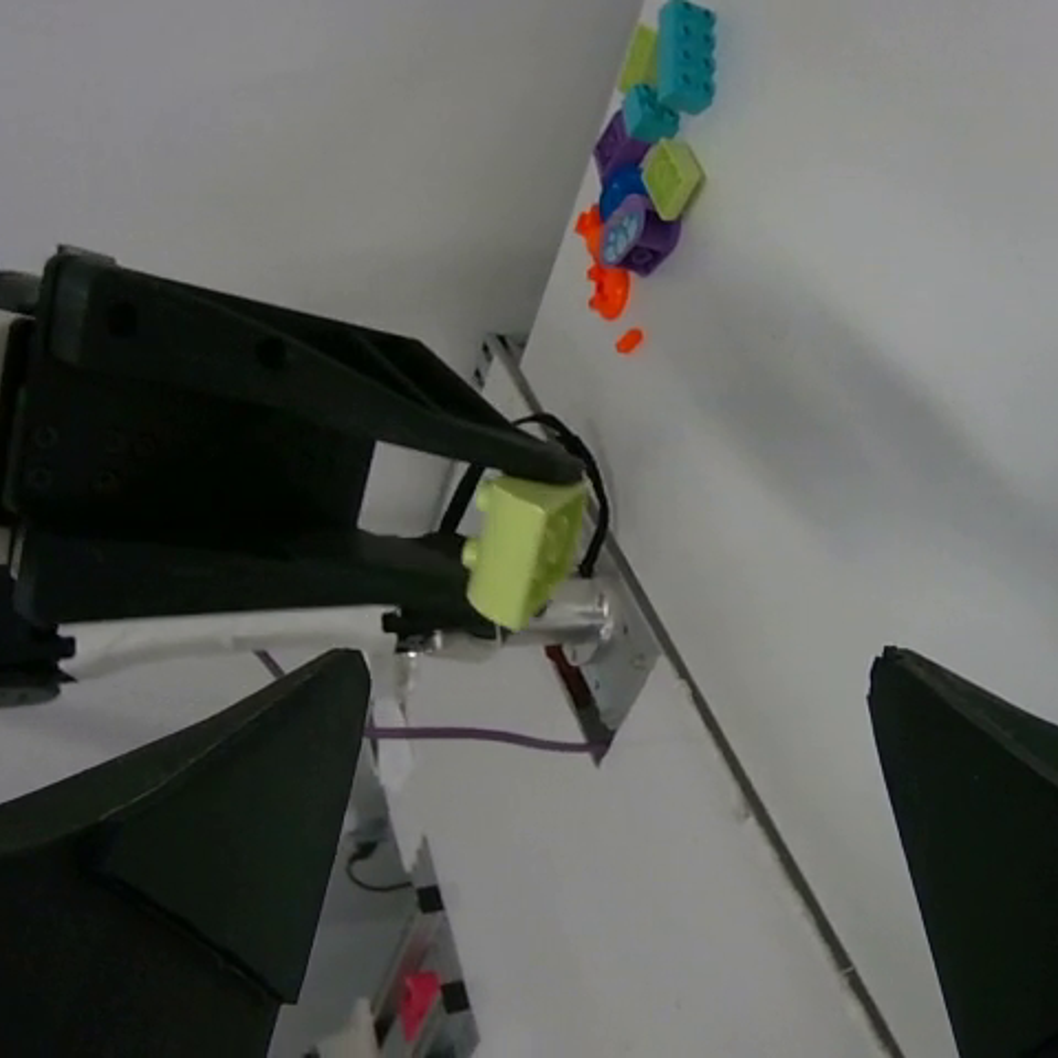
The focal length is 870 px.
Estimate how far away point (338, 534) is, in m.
0.253
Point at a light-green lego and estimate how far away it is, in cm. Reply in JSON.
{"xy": [673, 175], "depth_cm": 57.4}
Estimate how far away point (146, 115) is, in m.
0.655
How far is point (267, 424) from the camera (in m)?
0.238
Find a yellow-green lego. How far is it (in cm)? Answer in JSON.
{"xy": [521, 552], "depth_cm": 20.6}
